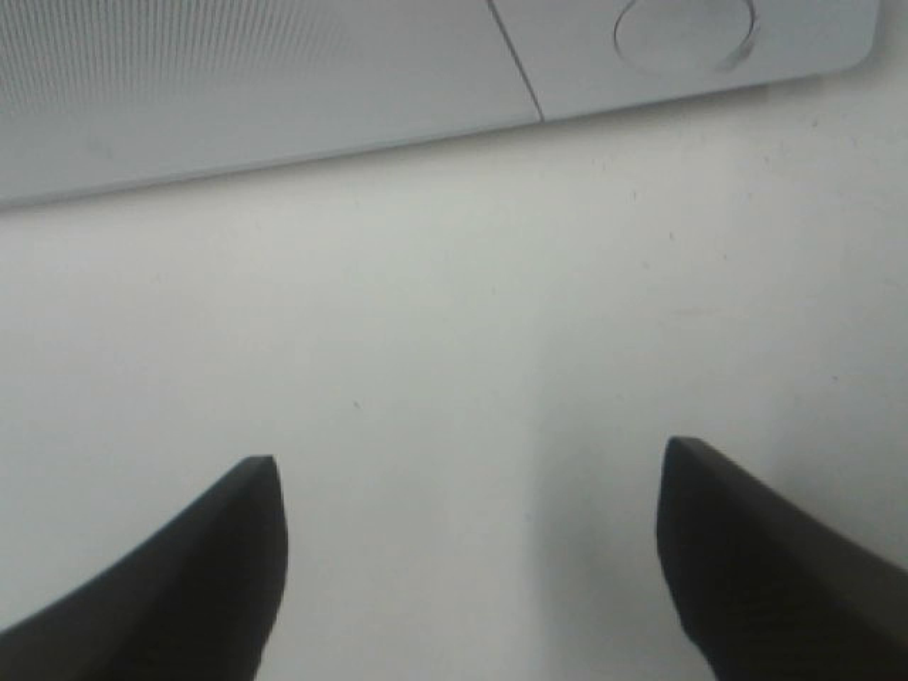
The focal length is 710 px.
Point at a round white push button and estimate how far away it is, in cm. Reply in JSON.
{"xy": [663, 36], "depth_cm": 19.8}
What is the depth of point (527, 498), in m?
0.203
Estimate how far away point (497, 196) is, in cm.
24.6
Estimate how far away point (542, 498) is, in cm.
20.2
